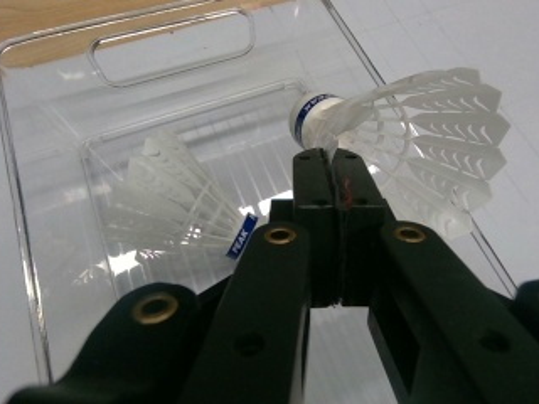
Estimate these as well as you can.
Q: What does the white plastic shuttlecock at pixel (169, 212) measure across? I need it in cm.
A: 5.8 cm
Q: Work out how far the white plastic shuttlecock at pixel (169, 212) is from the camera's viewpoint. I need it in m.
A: 0.164 m
